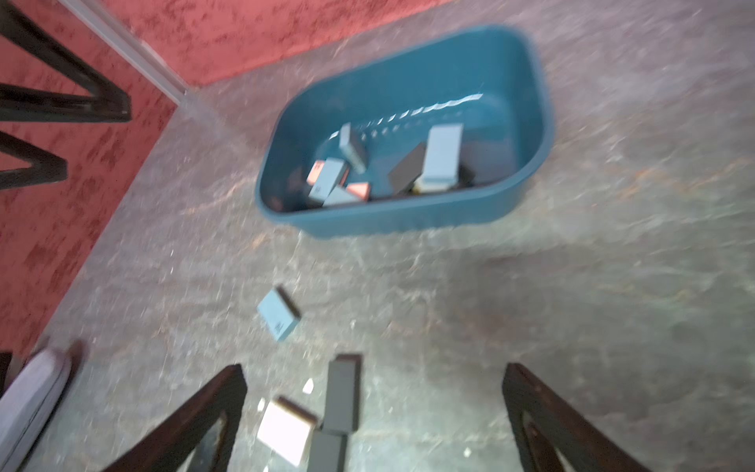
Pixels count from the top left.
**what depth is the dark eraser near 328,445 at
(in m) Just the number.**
0.19

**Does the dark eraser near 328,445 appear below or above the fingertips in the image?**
below

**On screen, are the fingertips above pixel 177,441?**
yes

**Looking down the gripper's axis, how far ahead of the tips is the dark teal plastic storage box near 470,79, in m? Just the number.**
0.24

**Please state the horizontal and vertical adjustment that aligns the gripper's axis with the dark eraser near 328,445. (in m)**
left 0.03 and down 0.12

